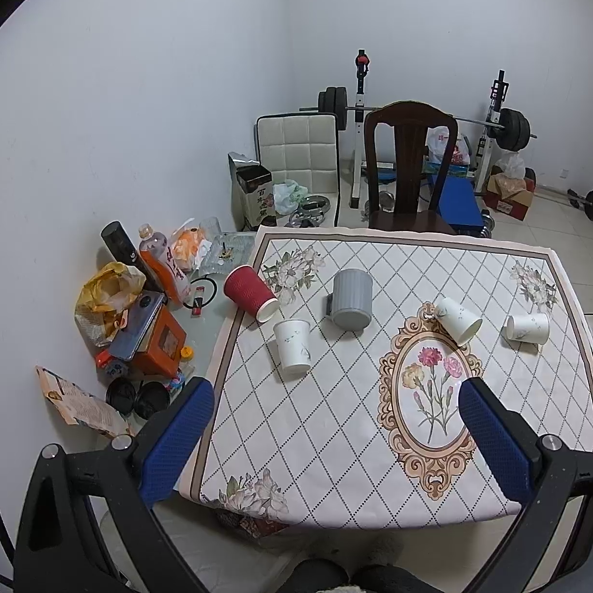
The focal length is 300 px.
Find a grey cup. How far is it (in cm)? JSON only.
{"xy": [350, 303], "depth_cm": 57.1}
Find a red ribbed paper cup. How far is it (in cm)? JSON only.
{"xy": [244, 288], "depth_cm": 61.0}
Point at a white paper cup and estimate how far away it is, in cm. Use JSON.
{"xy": [532, 327], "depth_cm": 53.3}
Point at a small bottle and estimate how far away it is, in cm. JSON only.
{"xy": [156, 253], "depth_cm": 54.9}
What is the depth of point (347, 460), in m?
0.452
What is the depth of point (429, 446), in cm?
45.8
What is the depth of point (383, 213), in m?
1.422
